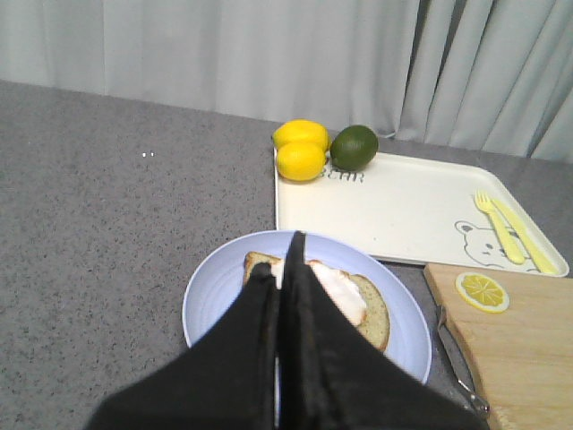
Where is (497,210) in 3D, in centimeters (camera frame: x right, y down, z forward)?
(31.6, 2.4, 66.5)

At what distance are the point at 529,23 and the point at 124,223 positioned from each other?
2.294ft

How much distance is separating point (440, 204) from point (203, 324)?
0.414 metres

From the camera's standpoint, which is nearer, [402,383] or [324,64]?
[402,383]

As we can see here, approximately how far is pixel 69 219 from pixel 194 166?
0.616ft

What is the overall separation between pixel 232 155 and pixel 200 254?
0.756 feet

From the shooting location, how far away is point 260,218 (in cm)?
55.5

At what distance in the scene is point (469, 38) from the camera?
2.422ft

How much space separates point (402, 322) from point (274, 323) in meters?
0.365

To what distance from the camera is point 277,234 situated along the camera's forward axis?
484mm

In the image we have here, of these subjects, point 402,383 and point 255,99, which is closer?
point 402,383

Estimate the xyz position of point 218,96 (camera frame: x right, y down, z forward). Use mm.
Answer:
(-121, -174, 777)

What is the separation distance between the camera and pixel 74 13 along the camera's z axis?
0.679 meters

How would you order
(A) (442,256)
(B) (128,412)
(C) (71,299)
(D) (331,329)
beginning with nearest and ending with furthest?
(B) (128,412), (D) (331,329), (C) (71,299), (A) (442,256)

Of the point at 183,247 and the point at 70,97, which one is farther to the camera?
the point at 70,97

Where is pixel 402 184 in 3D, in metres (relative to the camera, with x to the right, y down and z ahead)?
(0.179, -0.016, 0.685)

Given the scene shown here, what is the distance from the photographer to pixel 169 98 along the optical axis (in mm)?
773

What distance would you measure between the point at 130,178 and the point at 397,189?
386 millimetres

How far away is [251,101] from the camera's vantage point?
2.584 feet

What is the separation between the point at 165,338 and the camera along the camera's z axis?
0.386 meters

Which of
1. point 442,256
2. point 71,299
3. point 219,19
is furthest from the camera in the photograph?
point 219,19

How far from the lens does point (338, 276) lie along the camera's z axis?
443mm

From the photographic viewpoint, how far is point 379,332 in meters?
0.403
